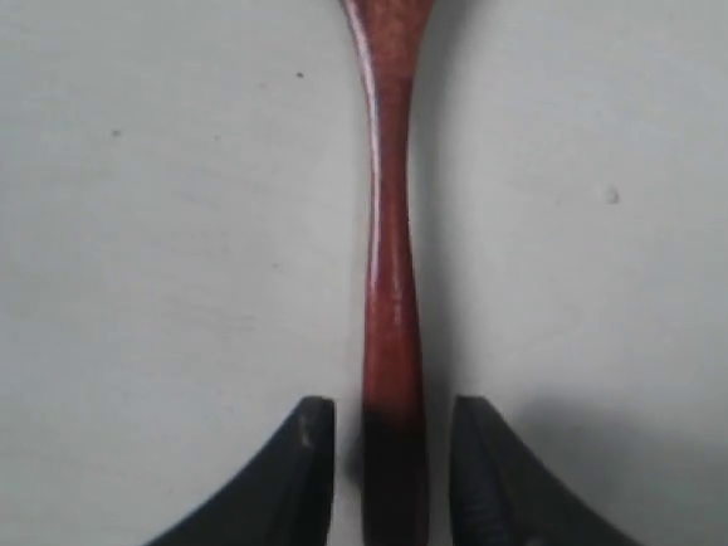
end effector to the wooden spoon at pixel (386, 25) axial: 1.2 in
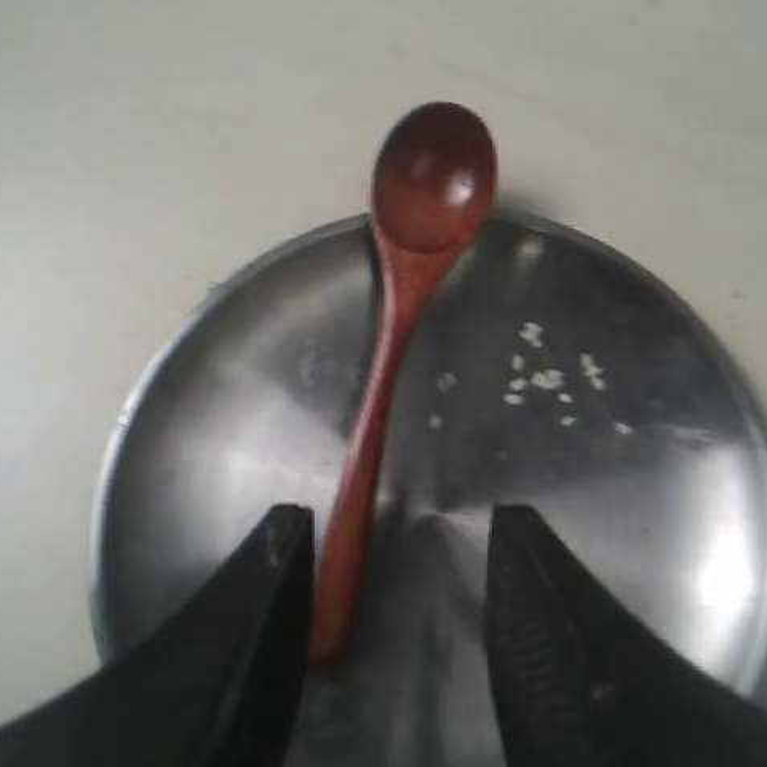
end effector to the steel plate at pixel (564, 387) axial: 5.3 in
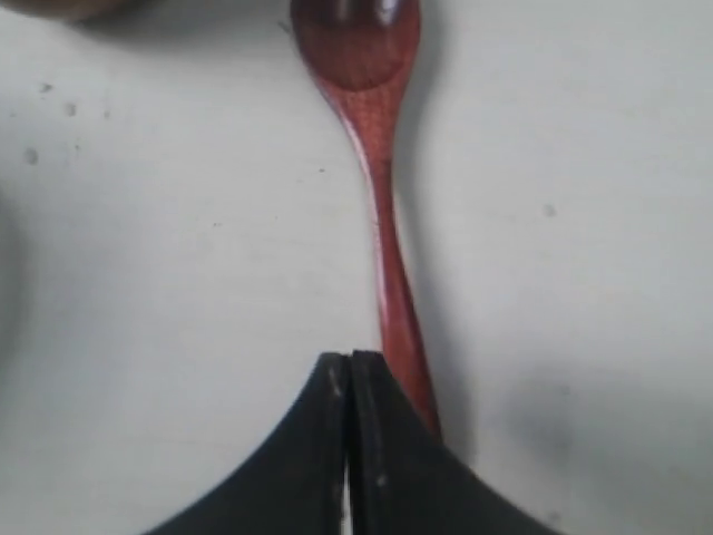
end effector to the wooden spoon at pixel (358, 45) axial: 3.4 in
